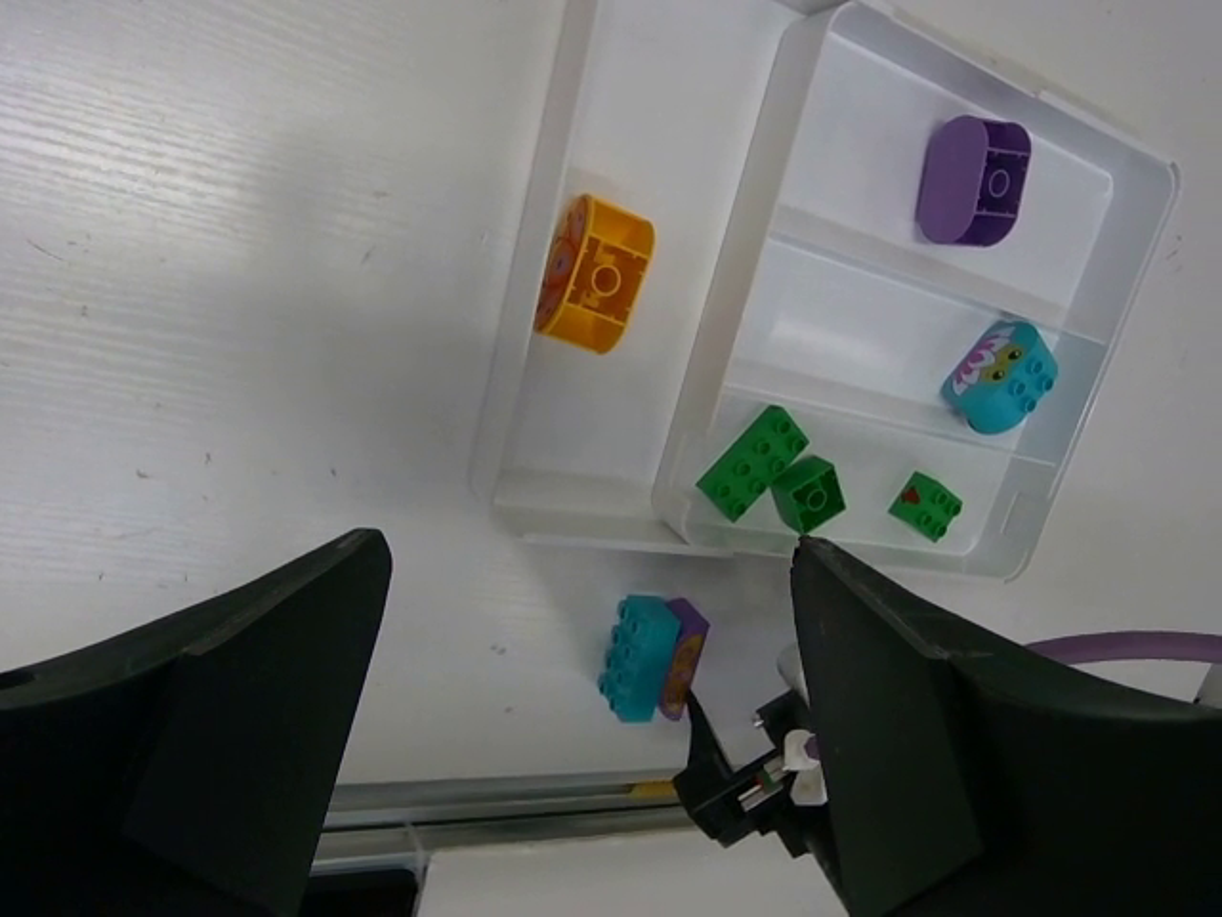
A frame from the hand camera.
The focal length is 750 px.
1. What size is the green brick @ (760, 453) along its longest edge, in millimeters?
62 millimeters, roughly.
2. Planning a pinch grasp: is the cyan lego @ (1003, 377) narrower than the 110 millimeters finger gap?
Yes.
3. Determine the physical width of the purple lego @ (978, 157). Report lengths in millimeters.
About 49 millimeters, judging by the image.
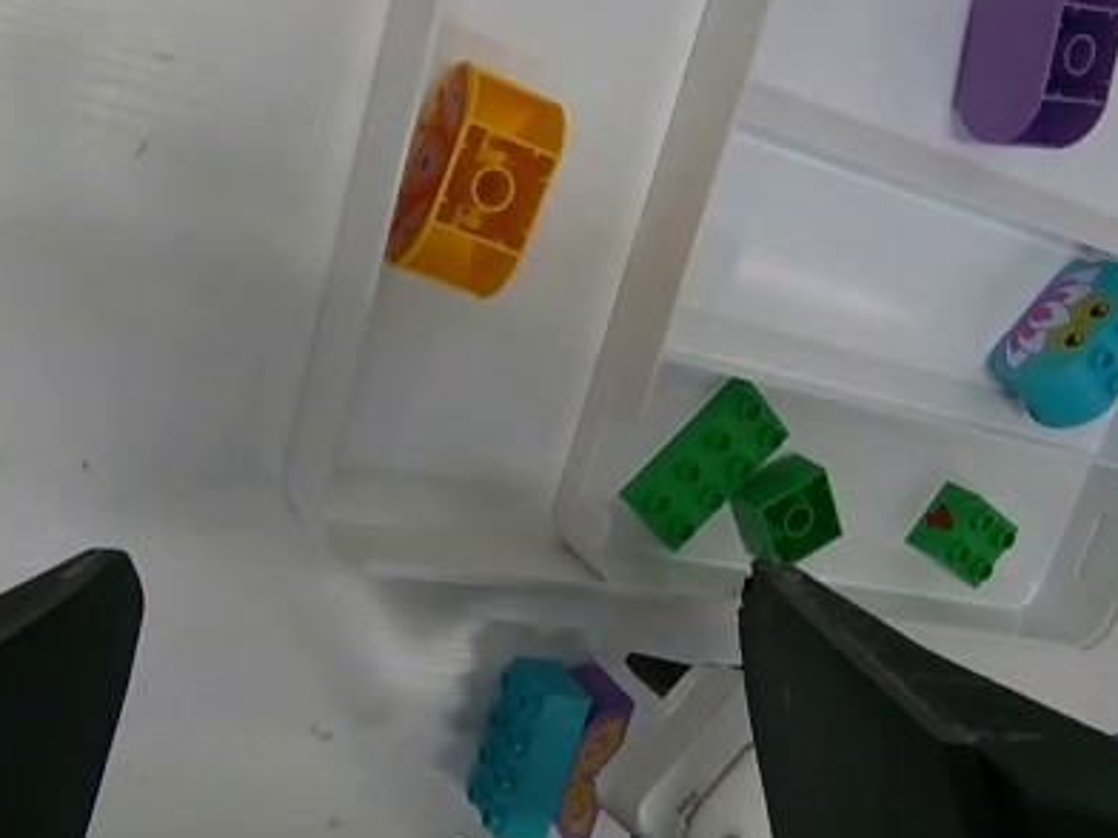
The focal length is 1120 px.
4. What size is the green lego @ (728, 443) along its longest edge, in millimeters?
62 millimeters, roughly.
